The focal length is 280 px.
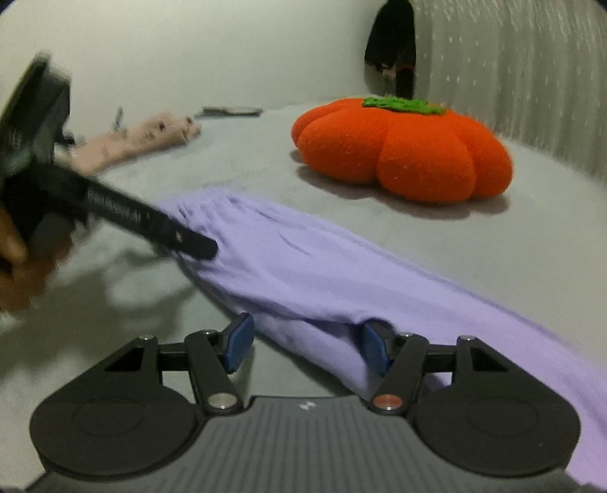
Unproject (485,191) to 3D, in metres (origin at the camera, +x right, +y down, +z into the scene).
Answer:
(0.243, -0.081, 0.320)

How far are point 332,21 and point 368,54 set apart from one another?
17.72 inches

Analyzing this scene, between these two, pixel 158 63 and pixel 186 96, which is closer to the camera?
pixel 158 63

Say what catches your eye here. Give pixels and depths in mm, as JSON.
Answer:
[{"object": "trousers", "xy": [323, 265], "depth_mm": 203}, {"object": "pink cloth", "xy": [140, 140], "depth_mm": 565}]

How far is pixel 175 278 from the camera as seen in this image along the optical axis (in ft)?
0.720

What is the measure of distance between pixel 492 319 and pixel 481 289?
5.4 centimetres

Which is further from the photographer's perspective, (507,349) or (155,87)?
(155,87)

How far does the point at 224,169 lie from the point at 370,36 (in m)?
2.301

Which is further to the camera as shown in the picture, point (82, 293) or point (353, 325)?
point (82, 293)

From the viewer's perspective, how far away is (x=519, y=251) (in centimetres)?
24.9

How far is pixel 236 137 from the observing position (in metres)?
0.627

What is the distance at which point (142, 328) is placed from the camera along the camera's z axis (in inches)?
6.85

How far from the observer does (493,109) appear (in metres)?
1.576

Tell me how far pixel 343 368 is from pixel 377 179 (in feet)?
0.882

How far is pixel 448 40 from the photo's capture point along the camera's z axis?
5.147ft

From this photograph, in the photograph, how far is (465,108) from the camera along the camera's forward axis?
1.761m

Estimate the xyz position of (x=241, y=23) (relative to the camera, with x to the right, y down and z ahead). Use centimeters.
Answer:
(-40.0, -141.6, 129.7)

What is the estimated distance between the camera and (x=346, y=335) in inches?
5.83
